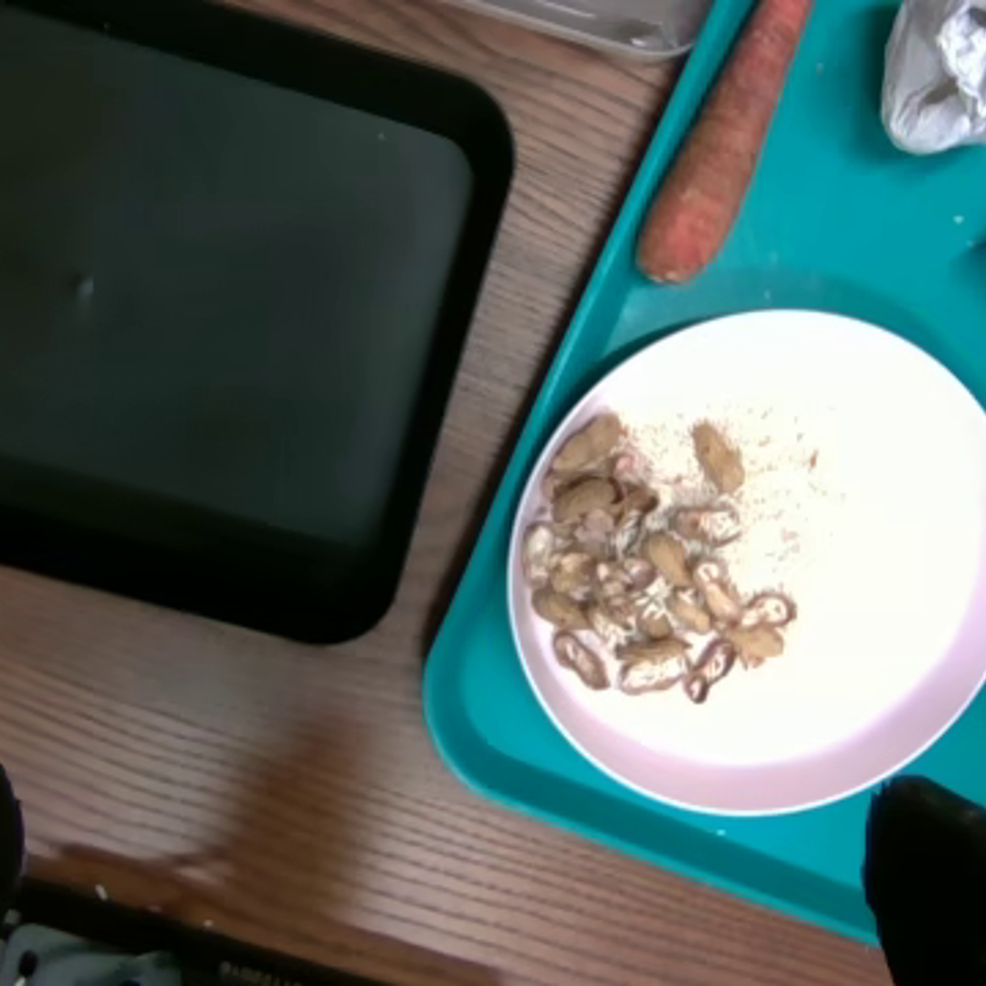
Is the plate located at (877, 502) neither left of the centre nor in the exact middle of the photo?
Yes
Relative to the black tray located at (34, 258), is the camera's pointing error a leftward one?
No
